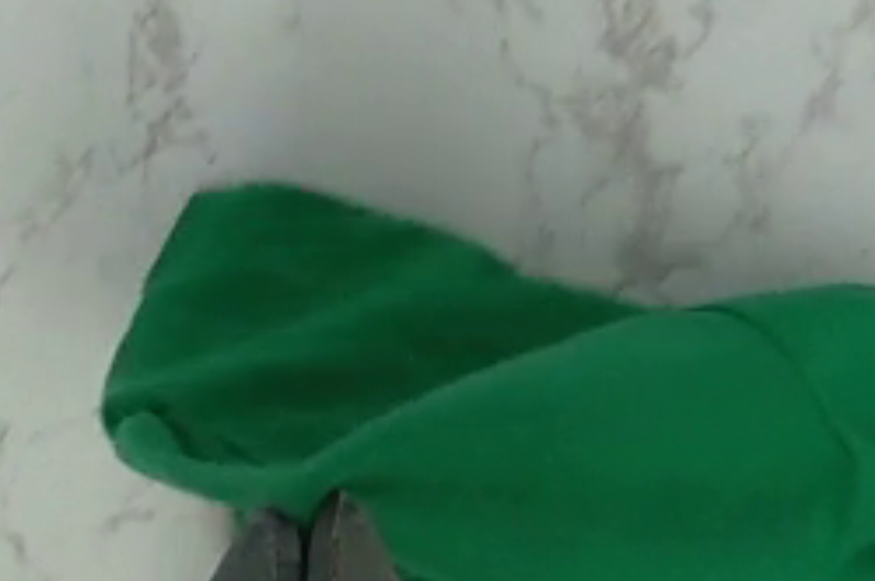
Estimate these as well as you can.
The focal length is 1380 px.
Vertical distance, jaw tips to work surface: 278 mm
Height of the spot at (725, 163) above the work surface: 0 mm
